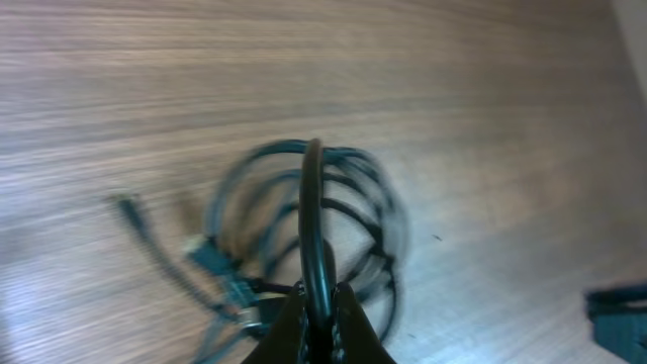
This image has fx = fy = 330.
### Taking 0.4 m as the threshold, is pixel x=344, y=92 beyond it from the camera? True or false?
False

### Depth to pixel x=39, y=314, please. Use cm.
Approximately 19.0 cm.

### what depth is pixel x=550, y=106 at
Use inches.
I'd say 17.9 in.

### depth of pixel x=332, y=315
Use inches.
That's 2.9 in.

